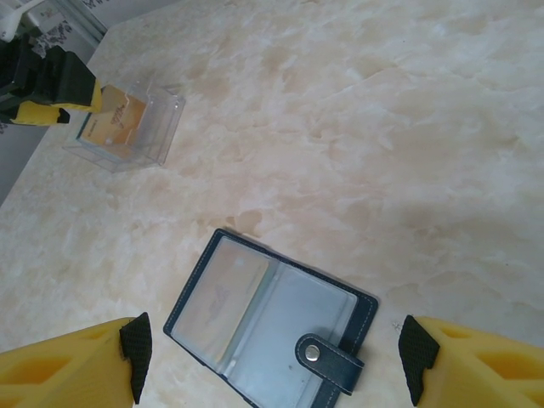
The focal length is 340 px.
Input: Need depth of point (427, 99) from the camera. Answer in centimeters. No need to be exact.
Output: 28
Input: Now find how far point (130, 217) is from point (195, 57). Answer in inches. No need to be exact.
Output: 10
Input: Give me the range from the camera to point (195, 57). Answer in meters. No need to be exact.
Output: 0.49
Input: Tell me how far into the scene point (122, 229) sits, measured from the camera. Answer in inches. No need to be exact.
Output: 15
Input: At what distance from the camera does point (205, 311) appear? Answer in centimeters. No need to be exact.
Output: 28
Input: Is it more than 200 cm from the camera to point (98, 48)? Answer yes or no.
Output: no
